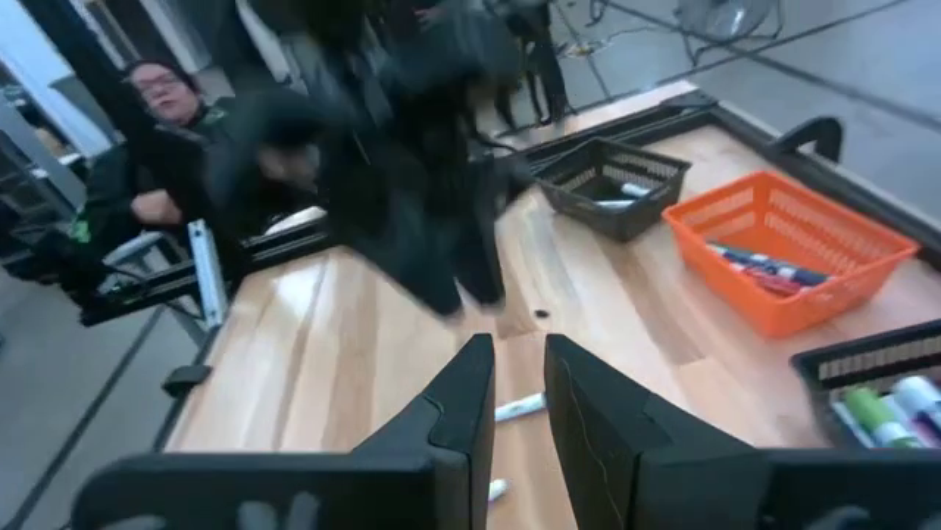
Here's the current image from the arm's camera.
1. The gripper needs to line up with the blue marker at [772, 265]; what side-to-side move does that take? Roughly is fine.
The left/right displacement of the blue marker at [772, 265] relative to the tool tip is 25 centimeters to the right.
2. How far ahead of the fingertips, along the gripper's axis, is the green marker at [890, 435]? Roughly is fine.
Along the tool axis, the green marker at [890, 435] sits beyond the tool tip by 13 centimeters.
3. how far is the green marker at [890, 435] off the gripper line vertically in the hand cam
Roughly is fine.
On the wrist cam picture, the green marker at [890, 435] is away from where the fingers aim, vertically, by 13 centimeters down.
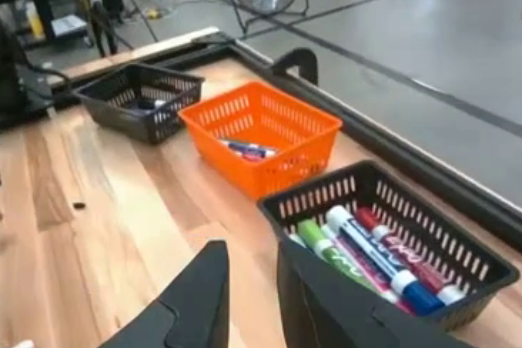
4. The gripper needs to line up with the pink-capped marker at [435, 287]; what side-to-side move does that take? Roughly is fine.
The left/right displacement of the pink-capped marker at [435, 287] relative to the tool tip is 15 centimeters to the right.
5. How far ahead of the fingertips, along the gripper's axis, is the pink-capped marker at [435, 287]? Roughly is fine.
Along the tool axis, the pink-capped marker at [435, 287] sits beyond the tool tip by 18 centimeters.
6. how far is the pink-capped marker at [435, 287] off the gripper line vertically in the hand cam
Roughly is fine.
On the wrist cam picture, the pink-capped marker at [435, 287] is away from where the fingers aim, vertically, by 13 centimeters down.
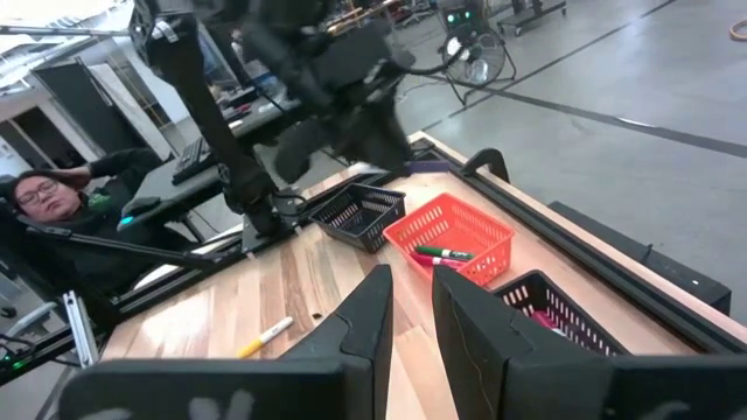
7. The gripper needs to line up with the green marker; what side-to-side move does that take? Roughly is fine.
The left/right displacement of the green marker relative to the tool tip is 7 centimeters to the right.
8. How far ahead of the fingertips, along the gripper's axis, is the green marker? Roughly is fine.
Along the tool axis, the green marker sits beyond the tool tip by 37 centimeters.
